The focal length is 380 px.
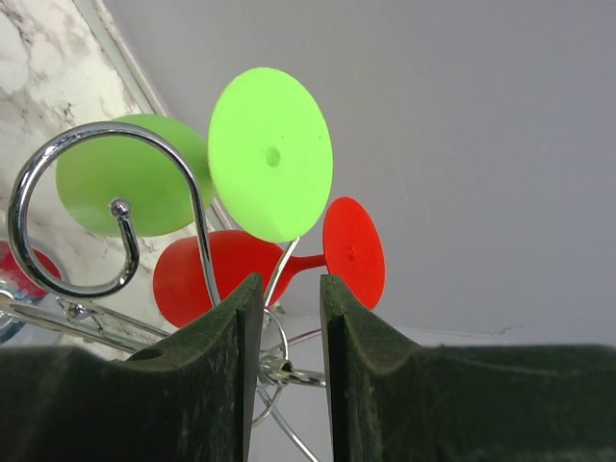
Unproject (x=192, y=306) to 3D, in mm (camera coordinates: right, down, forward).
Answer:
(-88, 56, 285)

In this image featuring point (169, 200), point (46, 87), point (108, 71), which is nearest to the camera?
point (169, 200)

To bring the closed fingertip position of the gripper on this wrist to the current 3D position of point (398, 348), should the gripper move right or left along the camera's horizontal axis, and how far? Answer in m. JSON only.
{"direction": "right", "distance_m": 0.025}

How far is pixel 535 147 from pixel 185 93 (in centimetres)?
42.1

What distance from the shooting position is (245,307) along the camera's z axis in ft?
0.348

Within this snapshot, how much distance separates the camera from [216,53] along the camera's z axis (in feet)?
1.448

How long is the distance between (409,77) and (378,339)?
0.356 metres

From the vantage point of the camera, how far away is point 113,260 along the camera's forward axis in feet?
1.485

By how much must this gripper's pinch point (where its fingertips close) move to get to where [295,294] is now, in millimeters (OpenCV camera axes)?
(-19, 97, 563)

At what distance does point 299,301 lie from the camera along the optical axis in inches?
28.50

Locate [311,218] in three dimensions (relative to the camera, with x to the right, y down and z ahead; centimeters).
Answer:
(0.1, -0.7, 18.2)

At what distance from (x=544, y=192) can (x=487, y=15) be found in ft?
0.624

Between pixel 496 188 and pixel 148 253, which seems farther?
pixel 148 253

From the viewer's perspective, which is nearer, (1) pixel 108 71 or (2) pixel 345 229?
(2) pixel 345 229

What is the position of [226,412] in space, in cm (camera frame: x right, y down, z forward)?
(-1.7, 3.8, 7.9)

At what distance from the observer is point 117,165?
0.211 meters

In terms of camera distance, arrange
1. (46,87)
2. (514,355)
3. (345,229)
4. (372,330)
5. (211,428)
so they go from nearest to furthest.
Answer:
(514,355) → (211,428) → (372,330) → (345,229) → (46,87)

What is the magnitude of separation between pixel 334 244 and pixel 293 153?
74 millimetres

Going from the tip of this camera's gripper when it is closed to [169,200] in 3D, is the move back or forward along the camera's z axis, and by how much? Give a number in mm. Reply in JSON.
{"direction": "forward", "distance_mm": 68}

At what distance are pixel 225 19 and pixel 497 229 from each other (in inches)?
15.46

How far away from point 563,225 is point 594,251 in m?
0.049

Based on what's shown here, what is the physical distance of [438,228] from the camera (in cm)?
48.5

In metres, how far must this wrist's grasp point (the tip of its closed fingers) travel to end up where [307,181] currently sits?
0.055

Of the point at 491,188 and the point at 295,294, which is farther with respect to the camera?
the point at 295,294

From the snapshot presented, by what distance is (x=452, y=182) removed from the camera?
43.5cm

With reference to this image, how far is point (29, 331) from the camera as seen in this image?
0.359 m

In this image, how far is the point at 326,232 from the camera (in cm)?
22.8
